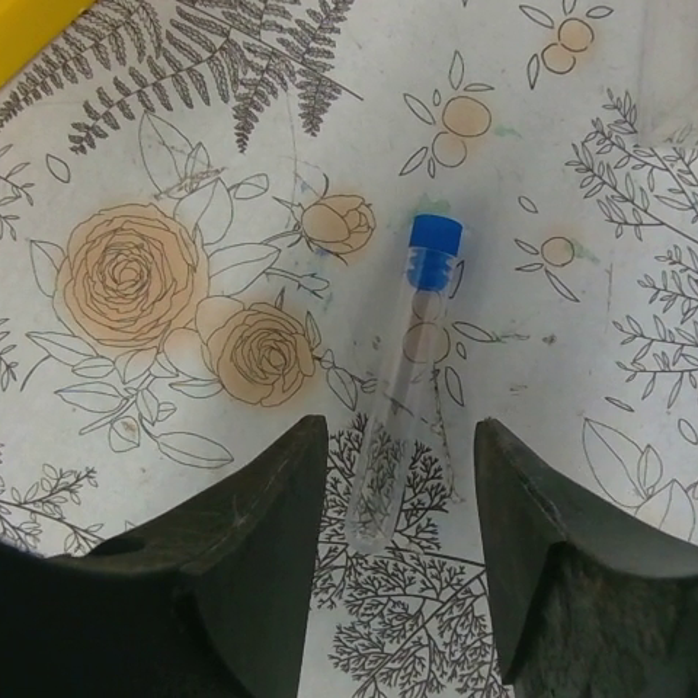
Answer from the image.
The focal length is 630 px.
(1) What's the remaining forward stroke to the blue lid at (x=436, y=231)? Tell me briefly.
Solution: I'd say 0.042m.
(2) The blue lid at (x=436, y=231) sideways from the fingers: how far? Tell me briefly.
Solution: My estimate is 0.009m right.
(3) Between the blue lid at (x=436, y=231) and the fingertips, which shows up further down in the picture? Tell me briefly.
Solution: The fingertips are further down in the picture.
